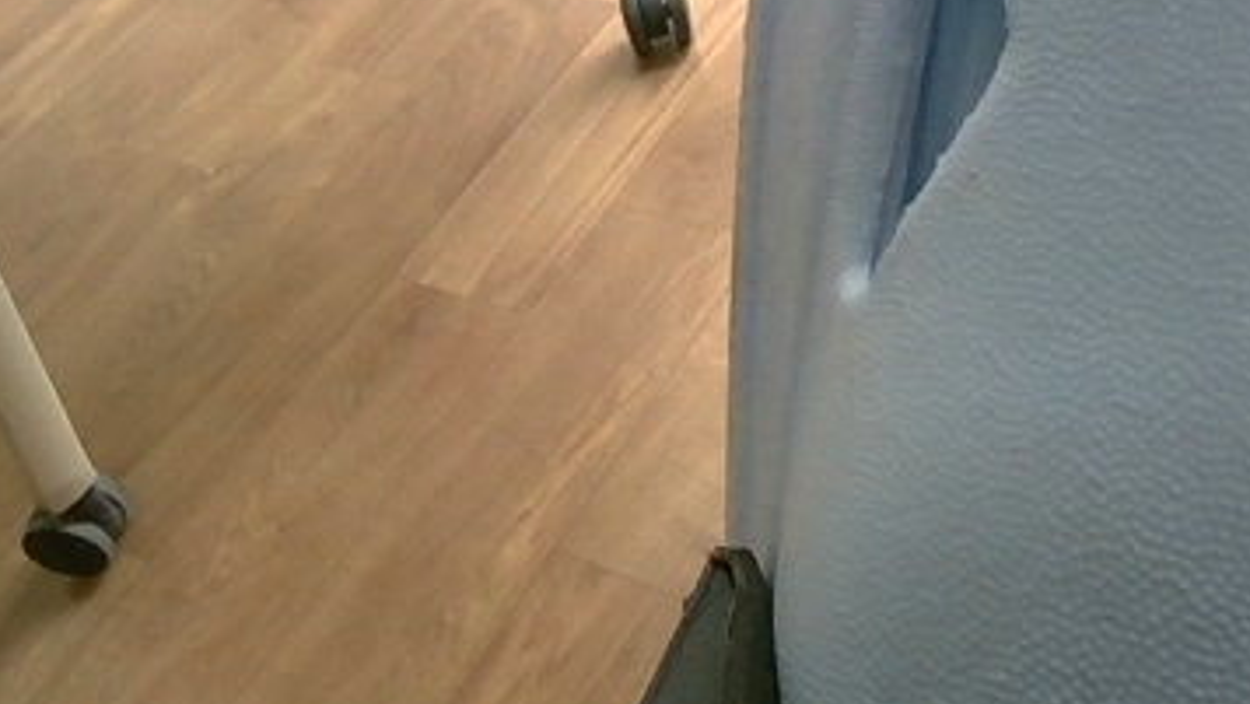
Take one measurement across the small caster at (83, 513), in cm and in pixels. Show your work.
True size ≈ 5.6 cm
Edge pixels: (55, 569), (101, 478)
Apparent size = √((101 − 55)² + (569 − 478)²) = 102 px
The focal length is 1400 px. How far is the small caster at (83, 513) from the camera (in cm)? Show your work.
Depth = focal length × true size ÷ apparent size = 1400 × 5.6 ÷ 102 = 76.9 cm
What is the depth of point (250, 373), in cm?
89.2
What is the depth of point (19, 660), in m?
0.783
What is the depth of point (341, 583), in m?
0.763
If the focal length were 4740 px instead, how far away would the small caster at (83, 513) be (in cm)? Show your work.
Depth = focal length × true size ÷ apparent size = 4740 × 5.6 ÷ 102 = 260.2 cm
